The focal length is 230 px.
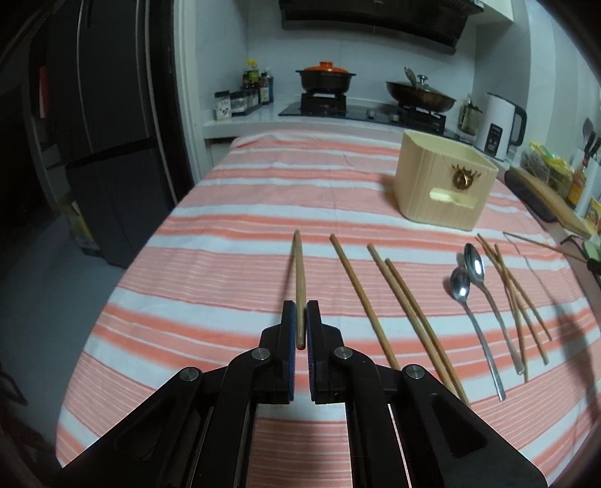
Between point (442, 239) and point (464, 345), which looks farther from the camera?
point (442, 239)

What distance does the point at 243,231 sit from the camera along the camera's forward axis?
1.075 ft

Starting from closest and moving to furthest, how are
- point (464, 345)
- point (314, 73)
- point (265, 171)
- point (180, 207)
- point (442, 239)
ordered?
point (464, 345) < point (442, 239) < point (180, 207) < point (265, 171) < point (314, 73)

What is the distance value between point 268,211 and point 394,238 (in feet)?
0.64

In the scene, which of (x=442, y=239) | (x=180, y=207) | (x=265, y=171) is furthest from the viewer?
(x=265, y=171)

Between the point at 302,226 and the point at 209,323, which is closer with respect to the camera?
the point at 209,323

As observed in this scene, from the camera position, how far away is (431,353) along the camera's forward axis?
18.8 centimetres

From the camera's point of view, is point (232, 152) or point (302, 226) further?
point (232, 152)

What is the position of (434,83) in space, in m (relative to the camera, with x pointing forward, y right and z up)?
(0.868, 0.744, 0.900)

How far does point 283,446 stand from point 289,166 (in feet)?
1.62

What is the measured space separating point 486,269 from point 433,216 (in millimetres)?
126

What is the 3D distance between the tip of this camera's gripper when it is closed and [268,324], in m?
0.10

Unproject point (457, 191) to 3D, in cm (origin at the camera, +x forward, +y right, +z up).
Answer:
(29.6, 25.2, 8.9)

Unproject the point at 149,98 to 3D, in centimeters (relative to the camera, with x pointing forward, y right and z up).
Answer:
(54.4, -50.5, 51.0)

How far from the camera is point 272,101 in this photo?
105.2 cm

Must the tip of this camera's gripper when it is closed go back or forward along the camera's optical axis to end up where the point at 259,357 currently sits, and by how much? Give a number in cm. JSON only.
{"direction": "back", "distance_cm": 5.8}

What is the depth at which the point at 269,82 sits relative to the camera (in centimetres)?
95.7

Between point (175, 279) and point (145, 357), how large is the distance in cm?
10.9

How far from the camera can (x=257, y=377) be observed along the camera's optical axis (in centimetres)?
6.7

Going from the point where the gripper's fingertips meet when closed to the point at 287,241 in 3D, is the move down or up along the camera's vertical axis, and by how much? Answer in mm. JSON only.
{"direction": "up", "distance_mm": 44}

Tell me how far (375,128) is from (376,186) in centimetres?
31.7

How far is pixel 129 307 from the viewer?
22.3cm

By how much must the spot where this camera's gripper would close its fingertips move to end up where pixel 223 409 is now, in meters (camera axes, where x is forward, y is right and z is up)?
(-0.083, -0.019, -0.008)

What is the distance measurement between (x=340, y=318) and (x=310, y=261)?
0.279 feet

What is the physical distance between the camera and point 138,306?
0.739 feet

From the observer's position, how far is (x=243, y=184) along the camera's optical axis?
0.44 m

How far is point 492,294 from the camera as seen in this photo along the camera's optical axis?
0.23m
